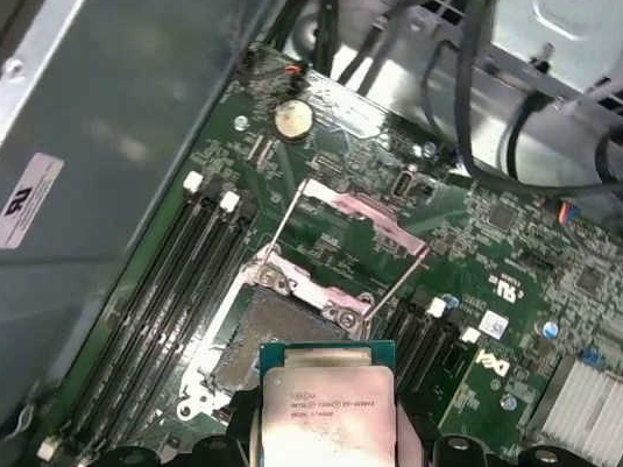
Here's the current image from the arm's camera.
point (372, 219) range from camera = 24.4 cm.
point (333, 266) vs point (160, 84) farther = Point (333, 266).
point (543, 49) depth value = 16.7 cm.
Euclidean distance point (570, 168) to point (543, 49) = 12.1 cm.
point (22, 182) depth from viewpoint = 12.4 cm.
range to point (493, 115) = 26.4 cm.
